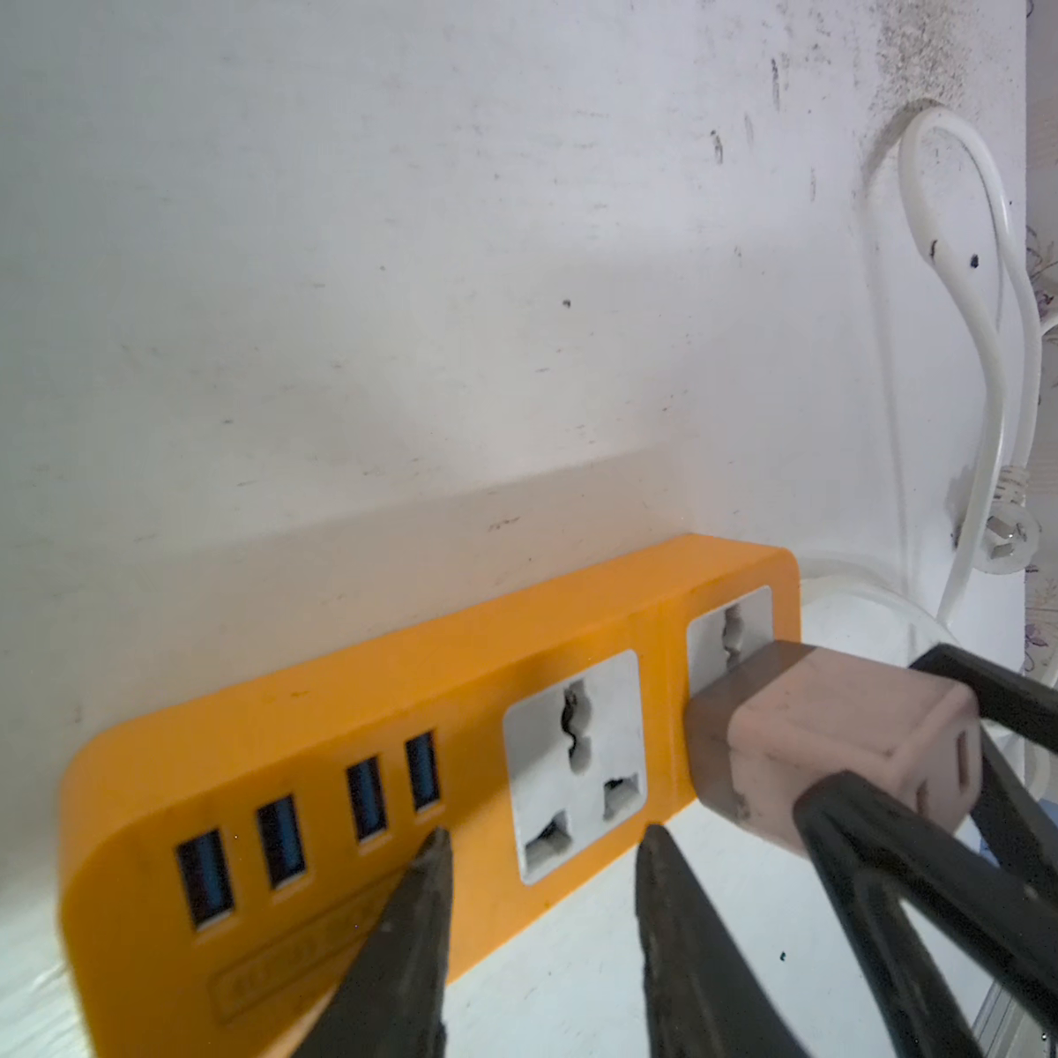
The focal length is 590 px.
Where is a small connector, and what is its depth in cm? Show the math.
Position in the image: (801, 714)
Edge pixels: (685, 719), (978, 792)
Span in the image = √((978 − 685)² + (792 − 719)²) = 302 px
Physical span ≈ 6.1 cm
Depth = focal length × physical span ÷ span in the image = 590 × 6.1 ÷ 302 = 11.9 cm
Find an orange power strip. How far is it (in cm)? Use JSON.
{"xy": [255, 806], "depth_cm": 8.0}
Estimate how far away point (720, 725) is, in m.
0.13
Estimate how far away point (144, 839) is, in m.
0.07
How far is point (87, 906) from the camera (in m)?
0.07
